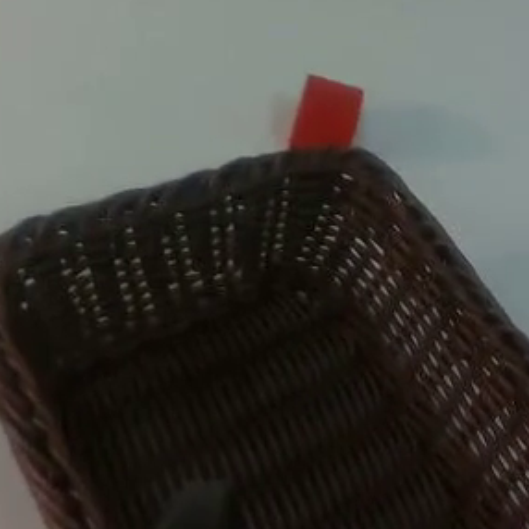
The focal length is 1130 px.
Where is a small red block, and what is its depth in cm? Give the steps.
Position in the image: (332, 104)
Endpoints: (299, 110), (356, 126)
Size in the image = sqrt((356 - 299)^2 + (126 - 110)^2) = 59 px
Actual size ≈ 2.9 cm
Depth = focal length * actual size / size in the image = 1130 * 2.9 / 59 = 55.5 cm
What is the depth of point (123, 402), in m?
0.450
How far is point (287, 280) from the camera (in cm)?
50.1
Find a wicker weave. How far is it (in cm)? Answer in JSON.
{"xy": [265, 324], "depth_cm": 48.8}
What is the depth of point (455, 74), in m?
0.631
